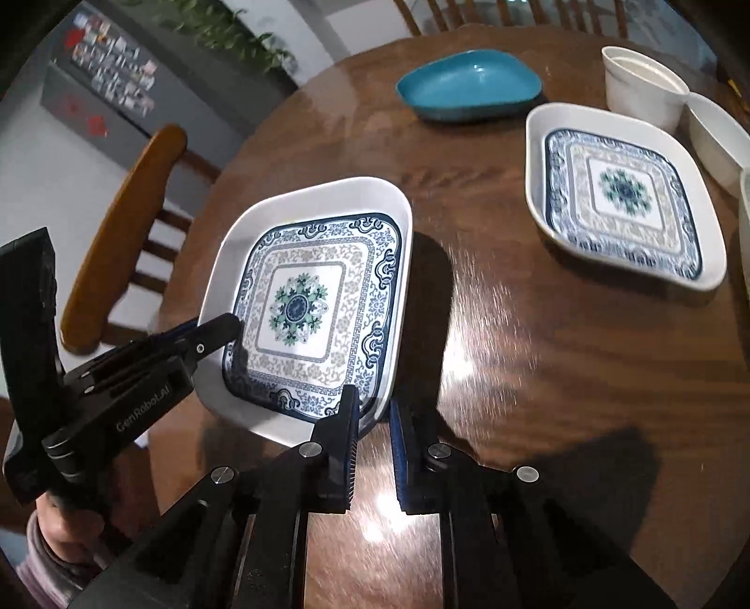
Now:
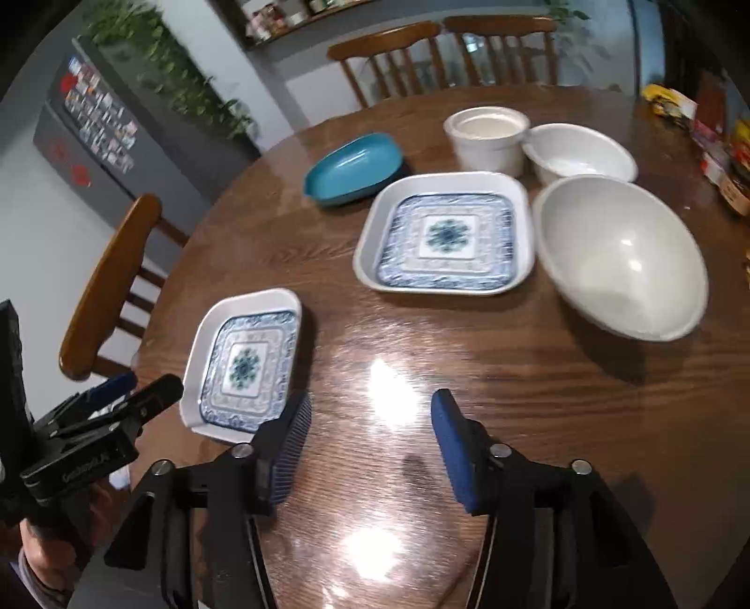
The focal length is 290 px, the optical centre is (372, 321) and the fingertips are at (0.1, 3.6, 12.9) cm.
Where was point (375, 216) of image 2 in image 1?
[531, 142]
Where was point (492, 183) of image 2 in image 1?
[658, 140]
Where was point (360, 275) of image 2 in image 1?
[538, 219]
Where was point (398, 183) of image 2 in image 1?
[547, 108]
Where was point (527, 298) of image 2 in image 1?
[716, 296]
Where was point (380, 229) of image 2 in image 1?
[539, 161]
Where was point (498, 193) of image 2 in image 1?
[661, 153]
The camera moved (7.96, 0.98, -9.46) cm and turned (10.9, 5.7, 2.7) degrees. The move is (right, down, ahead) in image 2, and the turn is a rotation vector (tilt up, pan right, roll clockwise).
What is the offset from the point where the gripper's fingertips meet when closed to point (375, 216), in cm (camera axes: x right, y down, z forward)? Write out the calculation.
Same point in image 1: (531, 142)
Lens distortion: too large to triangulate
Depth by eye ≈ 26.7 cm
Right of the camera ≈ 0.2 cm
Down from the camera ≈ -10.1 cm
Offset = (right, down, depth) - fingertips = (0.2, -10.1, 26.7) - (0.1, 3.6, 12.9) = (0.1, -13.7, 13.8) cm
Would the fingertips close on that exact spot? no
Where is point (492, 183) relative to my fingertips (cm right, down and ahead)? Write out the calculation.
Same point in image 1: (658, 140)
Lens distortion: too large to triangulate
Depth by eye ≈ 24.0 cm
Right of the camera ≈ 11.6 cm
Down from the camera ≈ -13.3 cm
Offset = (right, down, depth) - fingertips = (11.6, -13.3, 24.0) - (0.1, 3.6, 12.9) = (11.5, -16.9, 11.1) cm
Would the fingertips close on that exact spot? no
